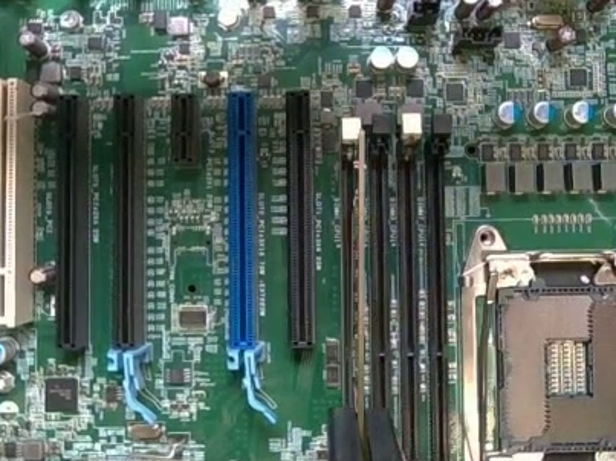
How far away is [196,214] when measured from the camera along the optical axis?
0.725 feet

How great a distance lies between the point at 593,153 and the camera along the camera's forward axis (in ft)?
0.716

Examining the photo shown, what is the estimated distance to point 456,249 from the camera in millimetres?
220

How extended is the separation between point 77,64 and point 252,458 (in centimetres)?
15.8

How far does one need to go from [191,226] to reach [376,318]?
75mm

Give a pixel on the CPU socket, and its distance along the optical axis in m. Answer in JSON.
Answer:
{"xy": [569, 356], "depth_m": 0.218}

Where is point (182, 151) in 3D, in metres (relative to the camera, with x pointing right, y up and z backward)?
(-0.045, 0.028, -0.214)

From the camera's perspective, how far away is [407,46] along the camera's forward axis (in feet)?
0.722

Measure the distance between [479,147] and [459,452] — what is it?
0.363 ft

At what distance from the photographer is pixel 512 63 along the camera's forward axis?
220 millimetres

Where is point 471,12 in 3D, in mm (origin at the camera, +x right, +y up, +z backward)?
(60, 80, -217)

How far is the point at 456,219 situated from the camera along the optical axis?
0.721 feet

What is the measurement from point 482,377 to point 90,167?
162 millimetres

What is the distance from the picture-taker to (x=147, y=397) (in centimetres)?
22.1

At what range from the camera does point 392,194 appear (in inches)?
8.63
